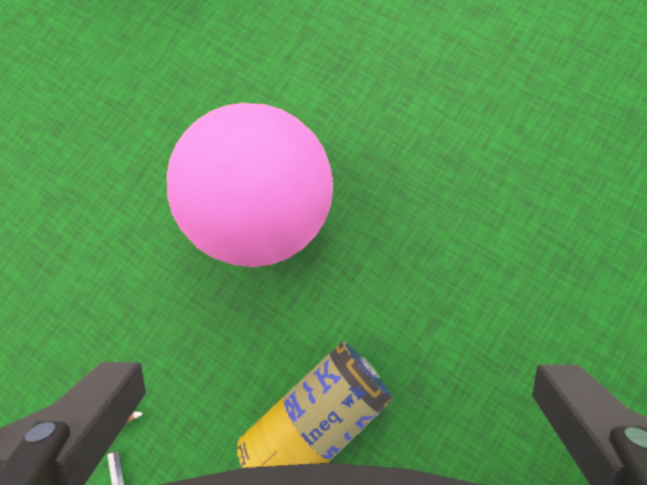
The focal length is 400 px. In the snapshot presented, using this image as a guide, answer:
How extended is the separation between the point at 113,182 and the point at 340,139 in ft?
0.340

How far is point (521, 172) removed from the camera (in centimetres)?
15.9

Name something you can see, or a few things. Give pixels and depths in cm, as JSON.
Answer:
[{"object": "hex key", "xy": [116, 475], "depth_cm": 15.7}, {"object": "battery", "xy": [317, 413], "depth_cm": 13.0}, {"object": "ball", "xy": [249, 184], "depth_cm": 11.3}]

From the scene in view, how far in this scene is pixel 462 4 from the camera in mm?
173

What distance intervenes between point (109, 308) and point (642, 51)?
0.250m

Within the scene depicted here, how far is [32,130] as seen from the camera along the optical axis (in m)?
0.188

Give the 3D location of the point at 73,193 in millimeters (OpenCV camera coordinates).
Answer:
(-112, -22, 181)

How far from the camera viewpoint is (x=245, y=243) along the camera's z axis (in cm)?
12.1

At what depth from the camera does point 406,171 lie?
16.5 centimetres

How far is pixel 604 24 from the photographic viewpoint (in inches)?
6.47

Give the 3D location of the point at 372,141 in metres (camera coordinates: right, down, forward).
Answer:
(0.021, -0.043, 0.168)

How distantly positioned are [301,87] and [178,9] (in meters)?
0.075

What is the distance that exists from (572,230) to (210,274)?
147 mm

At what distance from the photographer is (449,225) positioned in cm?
16.0

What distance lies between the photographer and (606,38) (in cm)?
16.3
